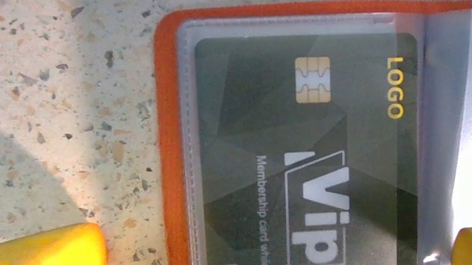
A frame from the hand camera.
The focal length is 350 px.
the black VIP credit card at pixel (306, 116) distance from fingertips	0.04 m
